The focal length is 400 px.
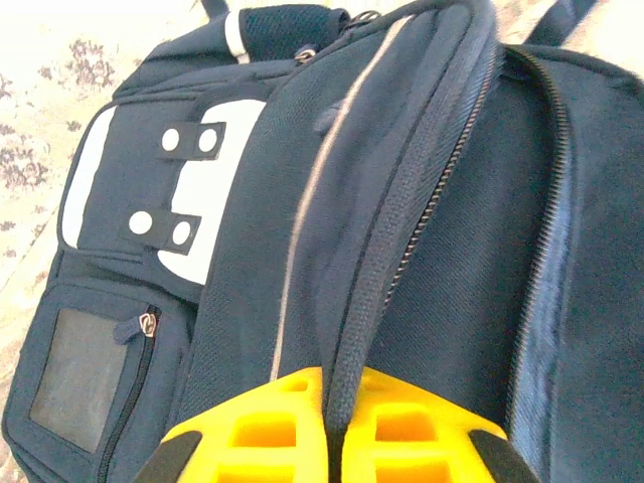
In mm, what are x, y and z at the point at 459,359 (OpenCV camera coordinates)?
(41, 37, 122)

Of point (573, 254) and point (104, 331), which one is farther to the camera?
point (104, 331)

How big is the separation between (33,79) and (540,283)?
40.4 centimetres

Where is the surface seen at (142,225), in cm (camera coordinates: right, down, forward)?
(-11.7, -1.0, 24.9)

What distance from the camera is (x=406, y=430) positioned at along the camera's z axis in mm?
71

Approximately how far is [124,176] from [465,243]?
23.3 centimetres

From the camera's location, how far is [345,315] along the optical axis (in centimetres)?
7.2

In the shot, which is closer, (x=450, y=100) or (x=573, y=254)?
(x=450, y=100)

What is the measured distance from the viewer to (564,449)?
113 millimetres

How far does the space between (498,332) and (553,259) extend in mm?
28

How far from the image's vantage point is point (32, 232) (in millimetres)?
390

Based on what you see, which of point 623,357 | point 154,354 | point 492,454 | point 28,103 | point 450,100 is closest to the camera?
point 492,454

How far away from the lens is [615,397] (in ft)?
0.374

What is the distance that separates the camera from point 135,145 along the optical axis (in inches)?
10.50

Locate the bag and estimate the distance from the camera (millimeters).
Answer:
(132, 201), 259 millimeters

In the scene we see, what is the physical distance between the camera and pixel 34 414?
266 mm

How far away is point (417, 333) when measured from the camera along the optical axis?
125 millimetres

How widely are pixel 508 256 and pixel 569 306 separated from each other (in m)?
0.023
